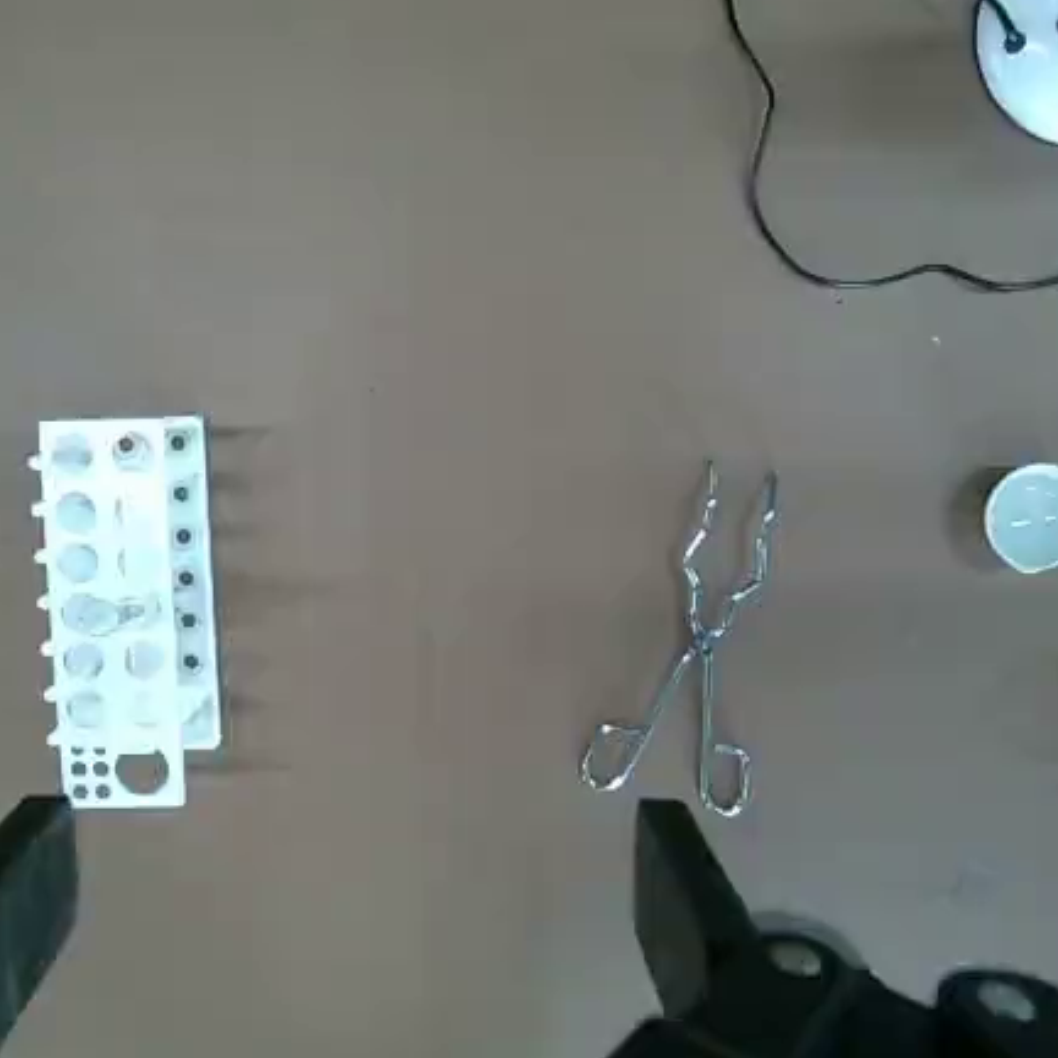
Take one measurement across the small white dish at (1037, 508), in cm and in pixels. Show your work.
Actual size ~ 6.8 cm
Edges: (1038, 464), (1038, 571)
Size in pixels = 571 - 464 = 107 px
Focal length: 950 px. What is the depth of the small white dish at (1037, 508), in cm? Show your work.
Depth = focal length * actual size / size in pixels = 950 * 6.8 / 107 = 60.4 cm
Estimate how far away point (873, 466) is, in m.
0.61
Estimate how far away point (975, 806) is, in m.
0.63
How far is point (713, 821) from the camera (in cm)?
63.4
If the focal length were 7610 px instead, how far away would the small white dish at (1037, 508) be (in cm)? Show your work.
Depth = focal length * actual size / size in pixels = 7610 * 6.8 / 107 = 483.6 cm
